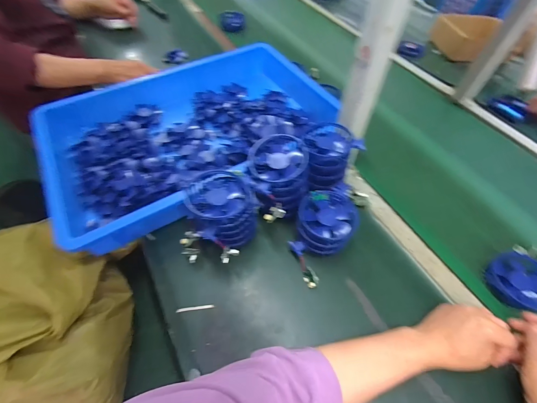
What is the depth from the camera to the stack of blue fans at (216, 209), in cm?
44.2
